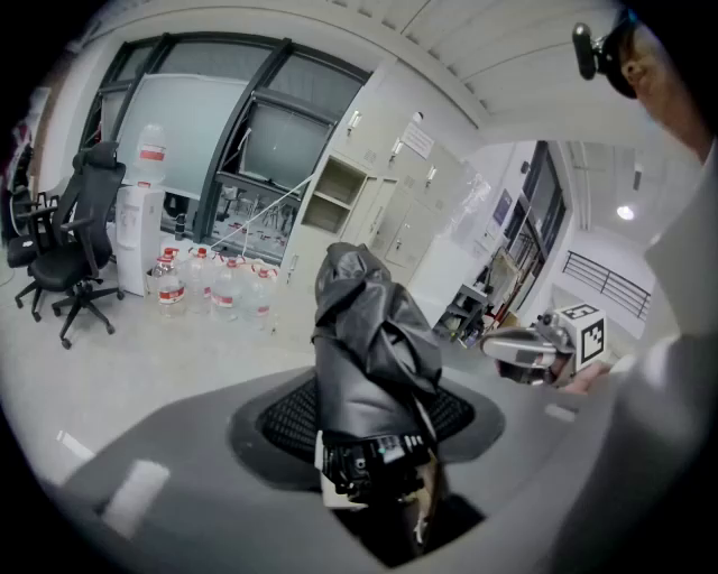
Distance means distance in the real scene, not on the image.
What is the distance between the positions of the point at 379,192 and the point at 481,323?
2651 mm

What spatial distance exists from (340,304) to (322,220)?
131.0 cm

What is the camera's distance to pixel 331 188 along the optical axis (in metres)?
1.182

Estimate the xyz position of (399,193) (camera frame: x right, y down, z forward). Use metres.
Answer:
(0.232, -0.566, 0.958)

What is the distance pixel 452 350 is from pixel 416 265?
4.454 ft

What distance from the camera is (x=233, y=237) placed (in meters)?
1.598

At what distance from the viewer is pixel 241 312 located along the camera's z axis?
1.155m

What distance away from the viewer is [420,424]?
7.7 cm

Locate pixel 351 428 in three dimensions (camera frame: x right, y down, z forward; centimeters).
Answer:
(-0.6, 7.7, 7.4)

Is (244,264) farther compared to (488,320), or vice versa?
(488,320)

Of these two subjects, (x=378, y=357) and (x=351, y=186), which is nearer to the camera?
(x=378, y=357)

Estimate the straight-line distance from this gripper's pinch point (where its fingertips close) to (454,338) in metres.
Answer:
2.338

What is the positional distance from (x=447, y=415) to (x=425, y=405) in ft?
0.043

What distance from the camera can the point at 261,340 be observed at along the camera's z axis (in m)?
1.171

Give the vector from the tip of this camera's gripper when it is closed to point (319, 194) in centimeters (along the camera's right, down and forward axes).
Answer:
(-25.4, -56.9, 77.1)

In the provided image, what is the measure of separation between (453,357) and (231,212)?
3072mm

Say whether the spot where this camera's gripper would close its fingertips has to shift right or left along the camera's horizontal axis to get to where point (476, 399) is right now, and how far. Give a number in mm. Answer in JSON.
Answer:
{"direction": "right", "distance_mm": 44}

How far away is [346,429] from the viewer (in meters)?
0.074

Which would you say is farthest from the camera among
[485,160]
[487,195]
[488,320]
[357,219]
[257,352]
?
[488,320]

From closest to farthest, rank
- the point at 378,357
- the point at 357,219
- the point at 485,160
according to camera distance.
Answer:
1. the point at 378,357
2. the point at 357,219
3. the point at 485,160

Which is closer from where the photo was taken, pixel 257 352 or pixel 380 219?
pixel 380 219

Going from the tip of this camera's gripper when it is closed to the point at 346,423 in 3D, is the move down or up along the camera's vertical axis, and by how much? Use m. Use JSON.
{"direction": "down", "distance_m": 0.021}

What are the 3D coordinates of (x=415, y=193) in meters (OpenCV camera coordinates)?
(0.342, -0.589, 0.984)

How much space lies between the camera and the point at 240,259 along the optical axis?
1129mm

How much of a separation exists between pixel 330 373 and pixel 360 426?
0.034 metres

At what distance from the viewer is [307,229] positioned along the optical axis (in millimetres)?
904

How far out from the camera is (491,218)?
1.789 meters
